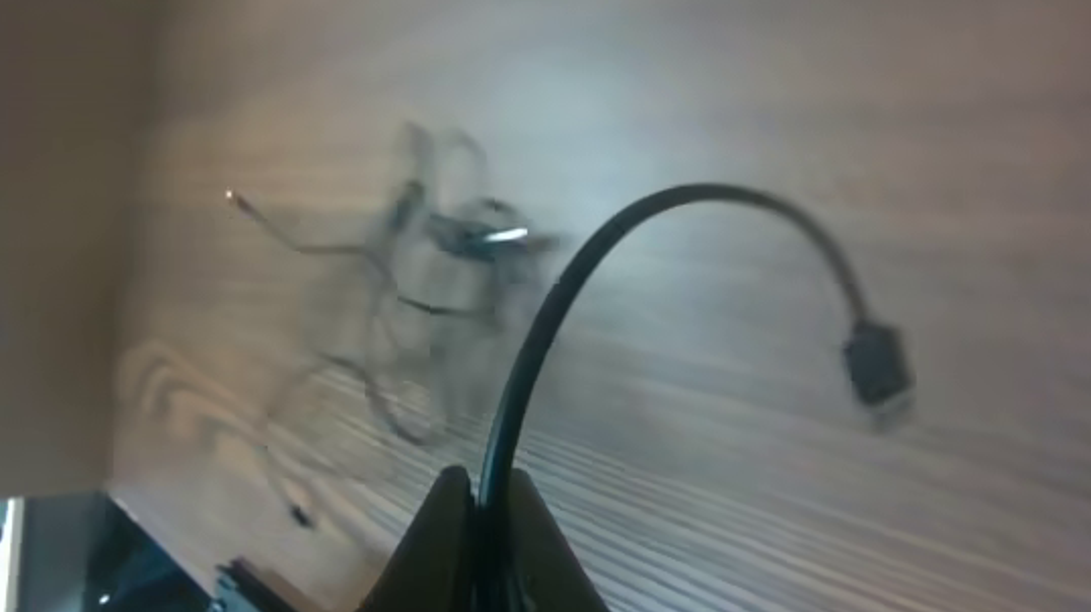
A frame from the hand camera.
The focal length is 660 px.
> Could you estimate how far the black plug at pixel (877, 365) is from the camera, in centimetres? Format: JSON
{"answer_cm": 27.5}
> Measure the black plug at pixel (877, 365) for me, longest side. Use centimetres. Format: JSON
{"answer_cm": 3.3}
